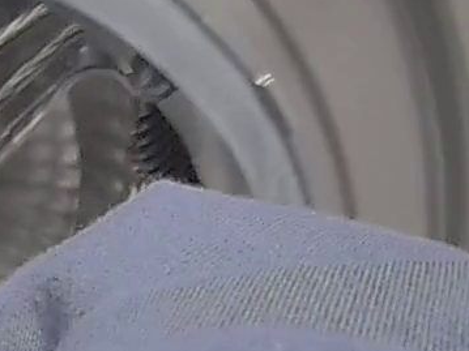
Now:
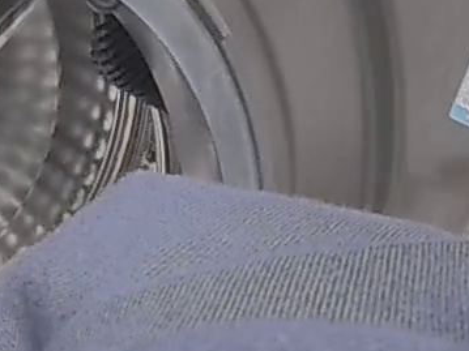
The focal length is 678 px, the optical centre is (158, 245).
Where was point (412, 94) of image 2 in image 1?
out of view
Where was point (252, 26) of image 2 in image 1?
[320, 119]
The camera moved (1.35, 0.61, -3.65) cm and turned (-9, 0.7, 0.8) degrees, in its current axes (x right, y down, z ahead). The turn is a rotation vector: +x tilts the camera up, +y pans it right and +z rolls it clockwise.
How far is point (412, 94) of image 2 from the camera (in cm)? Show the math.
In image 1: out of view, so can't triangulate
Estimated depth ≈ 27.9 cm
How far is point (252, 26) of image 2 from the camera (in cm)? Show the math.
In image 1: (320, 119)
Lens distortion: too large to triangulate
Estimated depth ≈ 23.6 cm
